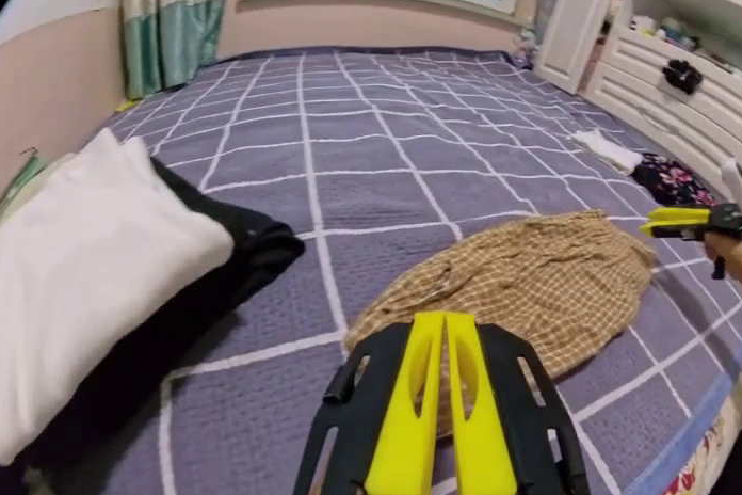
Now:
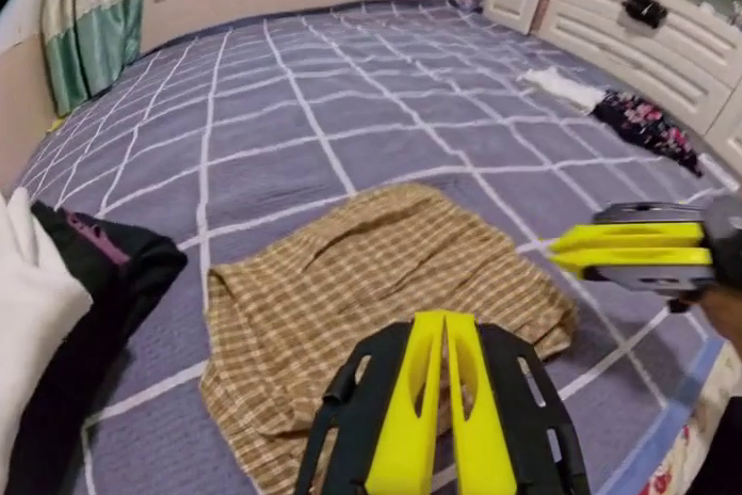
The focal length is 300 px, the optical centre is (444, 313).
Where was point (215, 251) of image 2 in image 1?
[333, 247]
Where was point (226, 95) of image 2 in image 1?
[318, 116]
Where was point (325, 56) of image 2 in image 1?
[401, 96]
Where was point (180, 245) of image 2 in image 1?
[298, 235]
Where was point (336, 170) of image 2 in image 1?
[430, 200]
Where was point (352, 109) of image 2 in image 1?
[435, 150]
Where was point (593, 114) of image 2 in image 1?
[632, 175]
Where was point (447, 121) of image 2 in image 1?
[514, 172]
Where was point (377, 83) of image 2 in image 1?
[452, 130]
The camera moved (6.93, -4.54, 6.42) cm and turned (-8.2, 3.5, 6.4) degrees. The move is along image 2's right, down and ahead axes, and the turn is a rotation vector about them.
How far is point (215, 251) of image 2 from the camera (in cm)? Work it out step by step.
Match in image 1: (333, 247)
Lens distortion: too large to triangulate
Depth by eye ≈ 24.6 cm
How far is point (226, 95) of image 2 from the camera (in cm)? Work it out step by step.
Match in image 1: (318, 116)
Lens distortion: too large to triangulate
Depth by eye ≈ 42.1 cm
